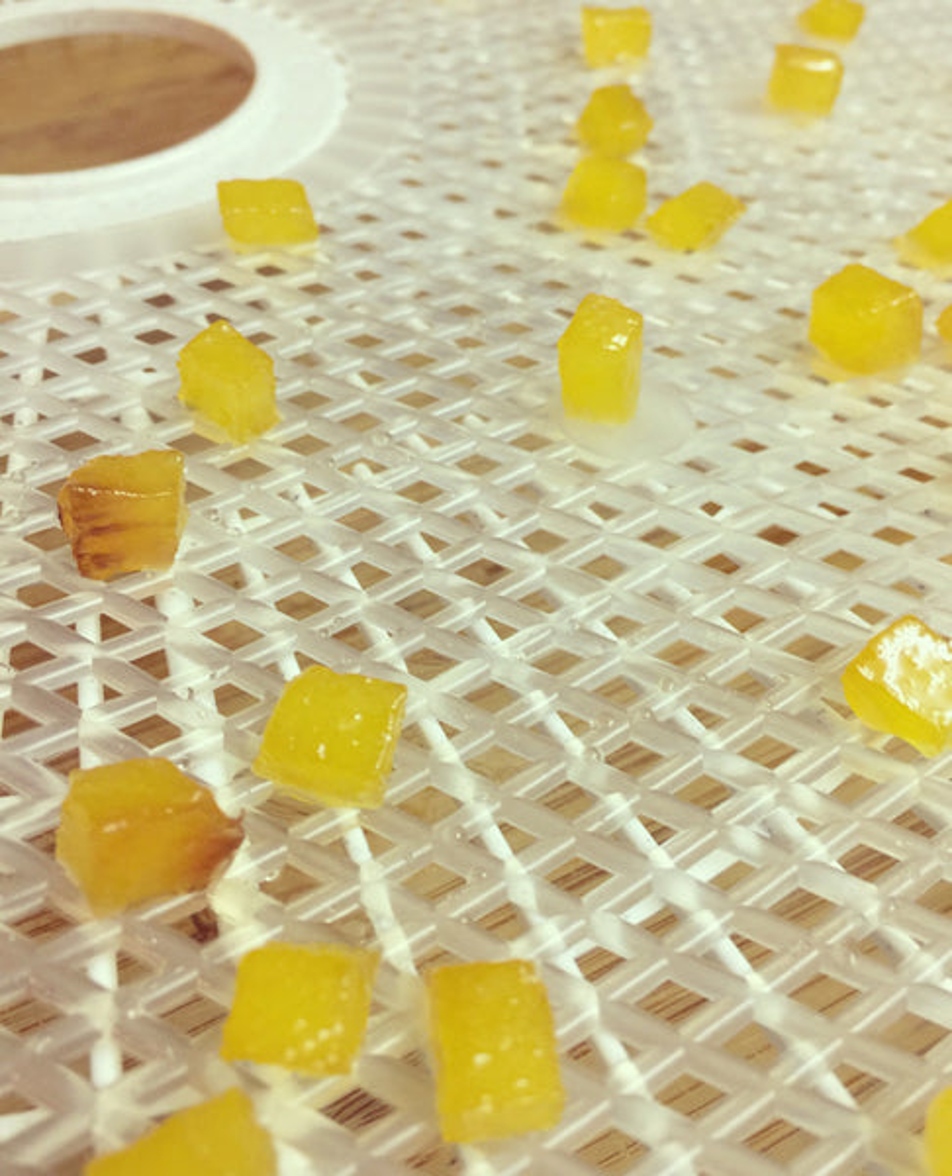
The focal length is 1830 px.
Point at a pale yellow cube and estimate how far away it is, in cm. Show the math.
Position in the image: (300, 1008)
Endpoints: (222, 1041), (375, 973)
Size in pixels = sqrt((375 - 222)^2 + (1041 - 973)^2) = 167 px
True size ≈ 1.4 cm
Depth = focal length * true size / size in pixels = 1830 * 1.4 / 167 = 15.3 cm
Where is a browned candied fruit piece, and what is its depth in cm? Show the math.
Position in the image: (124, 512)
Endpoints: (75, 559), (181, 457)
Size in pixels = sqrt((181 - 75)^2 + (559 - 457)^2) = 147 px
True size ≈ 1.6 cm
Depth = focal length * true size / size in pixels = 1830 * 1.6 / 147 = 19.9 cm
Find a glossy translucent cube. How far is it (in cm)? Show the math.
Position in the image: (492, 1051)
Endpoints: (480, 965), (504, 1135)
Size in pixels = sqrt((504 - 480)^2 + (1135 - 965)^2) = 172 px
True size ≈ 1.4 cm
Depth = focal length * true size / size in pixels = 1830 * 1.4 / 172 = 14.9 cm
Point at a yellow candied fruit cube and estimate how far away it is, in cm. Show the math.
Position in the image: (142, 833)
Endpoints: (57, 833), (241, 833)
Size in pixels = 241 - 57 = 184 px
True size ≈ 1.6 cm
Depth = focal length * true size / size in pixels = 1830 * 1.6 / 184 = 15.9 cm
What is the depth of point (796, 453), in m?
0.215
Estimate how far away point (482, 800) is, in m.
0.172
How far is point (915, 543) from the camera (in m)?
0.202
